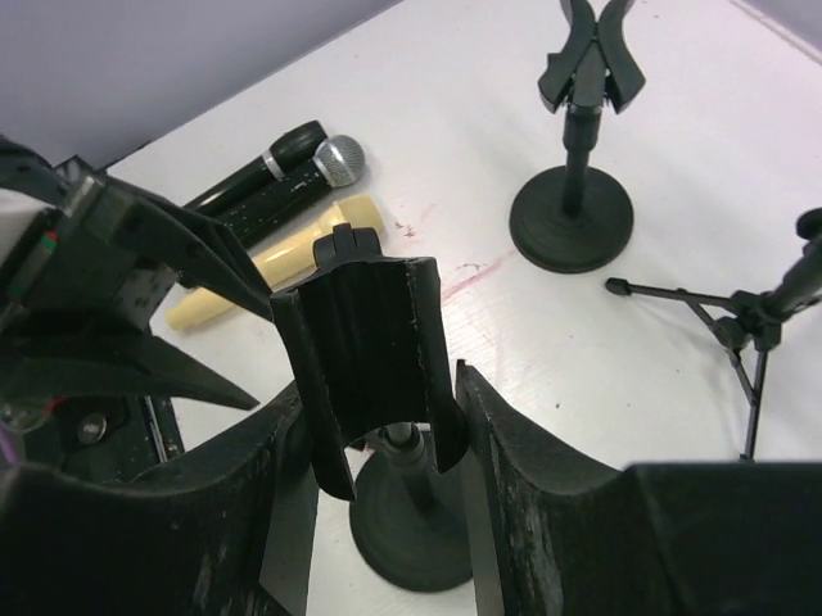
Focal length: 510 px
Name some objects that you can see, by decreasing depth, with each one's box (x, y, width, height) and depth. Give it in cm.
- black microphone: [184, 121, 144, 96]; 53.0 cm
- black microphone: [217, 135, 148, 114]; 50.3 cm
- black microphone stand: [510, 0, 135, 273]; 45.2 cm
- black microphone stand: [349, 422, 122, 171]; 38.5 cm
- black tripod: [605, 209, 217, 252]; 32.1 cm

